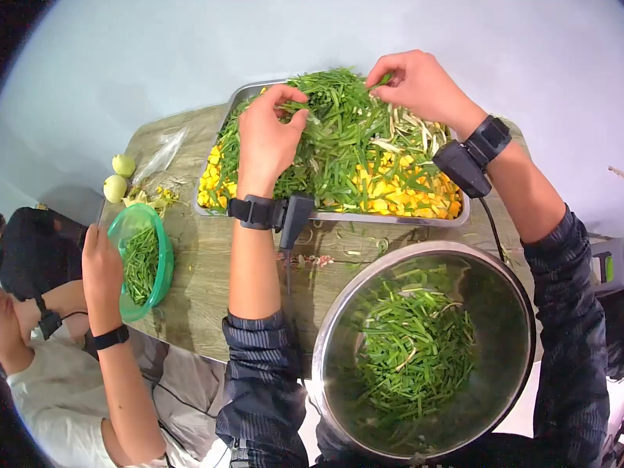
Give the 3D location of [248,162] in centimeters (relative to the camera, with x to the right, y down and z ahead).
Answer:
(-7.1, -7.8, 24.9)

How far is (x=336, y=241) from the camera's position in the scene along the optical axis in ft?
1.300

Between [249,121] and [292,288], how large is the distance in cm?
25.8

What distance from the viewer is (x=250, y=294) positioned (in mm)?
276

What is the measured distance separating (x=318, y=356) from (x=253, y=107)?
0.940 feet

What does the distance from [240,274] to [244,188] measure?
10.0 cm

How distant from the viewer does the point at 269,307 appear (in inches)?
11.39

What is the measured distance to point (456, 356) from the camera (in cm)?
28.8

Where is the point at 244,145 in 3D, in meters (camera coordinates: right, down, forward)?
(-0.080, -0.102, 0.256)

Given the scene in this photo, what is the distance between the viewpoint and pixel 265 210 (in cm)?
26.2

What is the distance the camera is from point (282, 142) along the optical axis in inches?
10.00

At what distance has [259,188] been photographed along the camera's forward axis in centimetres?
25.1

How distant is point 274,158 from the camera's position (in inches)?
9.74

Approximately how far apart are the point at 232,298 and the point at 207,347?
7.41 inches

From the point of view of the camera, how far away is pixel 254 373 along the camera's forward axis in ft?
0.838

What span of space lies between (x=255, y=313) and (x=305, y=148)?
0.251 meters

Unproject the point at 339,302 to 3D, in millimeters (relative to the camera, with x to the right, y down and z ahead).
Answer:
(30, 76, 257)

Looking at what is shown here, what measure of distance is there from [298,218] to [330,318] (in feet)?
0.400
